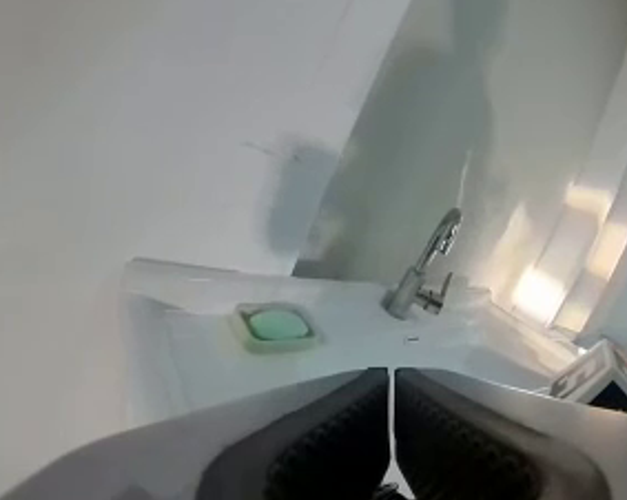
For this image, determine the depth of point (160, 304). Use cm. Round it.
45 cm

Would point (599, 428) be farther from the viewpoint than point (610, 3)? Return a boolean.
false

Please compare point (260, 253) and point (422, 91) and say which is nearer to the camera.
point (260, 253)

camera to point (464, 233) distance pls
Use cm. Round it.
104 cm

